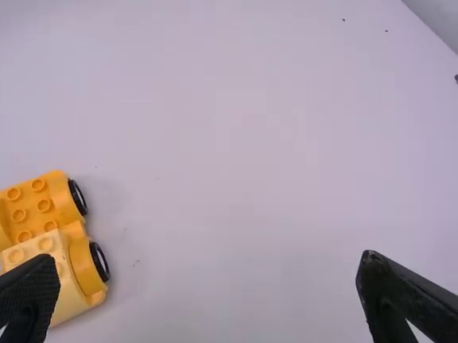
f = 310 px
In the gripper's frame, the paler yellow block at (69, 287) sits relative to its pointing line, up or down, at 67 millimeters down.
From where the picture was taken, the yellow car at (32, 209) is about 202 millimeters away.
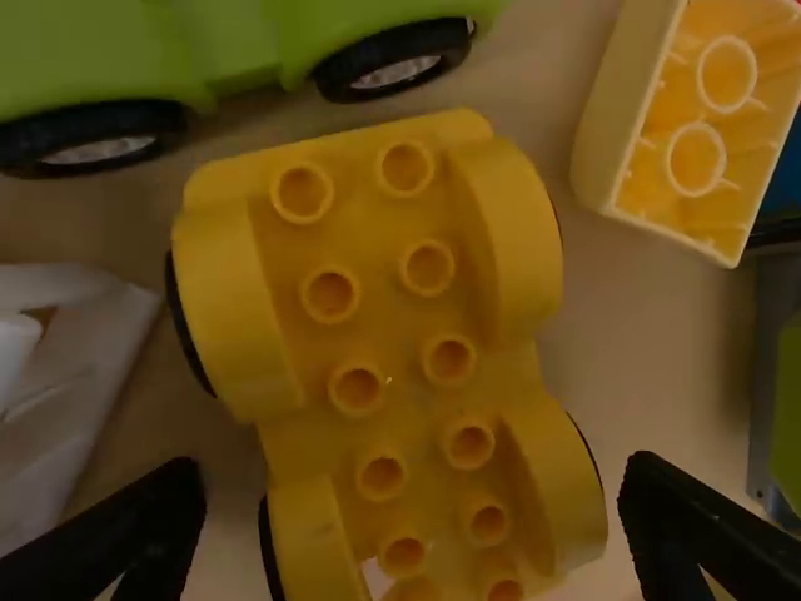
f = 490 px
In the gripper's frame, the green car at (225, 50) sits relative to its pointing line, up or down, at 75 millimeters up.
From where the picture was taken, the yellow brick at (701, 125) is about 92 millimeters away.
